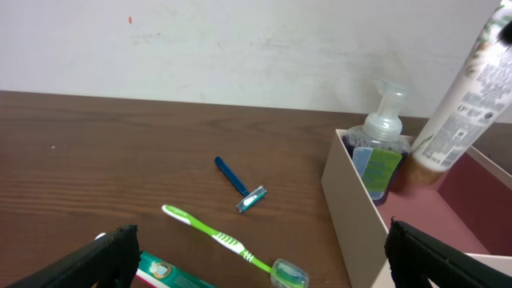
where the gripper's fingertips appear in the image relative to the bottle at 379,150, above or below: below
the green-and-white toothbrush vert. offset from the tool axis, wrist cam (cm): down 14.3
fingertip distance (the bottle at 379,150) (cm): 25.6
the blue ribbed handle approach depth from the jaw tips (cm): 23.9
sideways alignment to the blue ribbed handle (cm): left 3.4
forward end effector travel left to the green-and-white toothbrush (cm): 9.1
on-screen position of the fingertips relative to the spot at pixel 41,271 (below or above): above
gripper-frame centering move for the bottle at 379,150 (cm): right 14.3, then down 6.9
